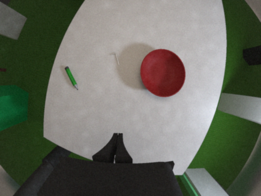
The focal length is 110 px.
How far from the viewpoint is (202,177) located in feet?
3.311

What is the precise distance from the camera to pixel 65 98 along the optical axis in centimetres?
31.0

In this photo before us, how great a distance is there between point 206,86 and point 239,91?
5.821 ft

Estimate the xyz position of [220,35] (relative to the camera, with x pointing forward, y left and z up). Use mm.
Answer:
(303, -416, 286)

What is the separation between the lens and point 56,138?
32.5cm

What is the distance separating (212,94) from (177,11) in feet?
1.167

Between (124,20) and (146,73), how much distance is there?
0.200 m

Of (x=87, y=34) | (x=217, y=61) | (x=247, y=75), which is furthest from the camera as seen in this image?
(x=247, y=75)

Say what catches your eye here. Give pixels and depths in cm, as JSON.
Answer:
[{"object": "bowl", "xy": [163, 73], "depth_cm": 31.0}, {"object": "hex key", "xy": [116, 57], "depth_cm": 29.9}, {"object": "marker", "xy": [71, 77], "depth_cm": 29.0}]

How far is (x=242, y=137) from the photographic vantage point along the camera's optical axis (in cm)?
126.3

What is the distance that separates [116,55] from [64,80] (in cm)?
19.1

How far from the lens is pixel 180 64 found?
0.939 feet

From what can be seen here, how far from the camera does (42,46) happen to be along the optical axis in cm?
94.0

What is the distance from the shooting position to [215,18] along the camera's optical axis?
0.292 meters

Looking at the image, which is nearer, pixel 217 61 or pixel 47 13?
pixel 217 61

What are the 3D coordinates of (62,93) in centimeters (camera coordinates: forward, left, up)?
(30.7, 22.9, 1.6)

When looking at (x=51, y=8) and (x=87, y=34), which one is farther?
(x=51, y=8)

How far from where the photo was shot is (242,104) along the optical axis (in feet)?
2.330
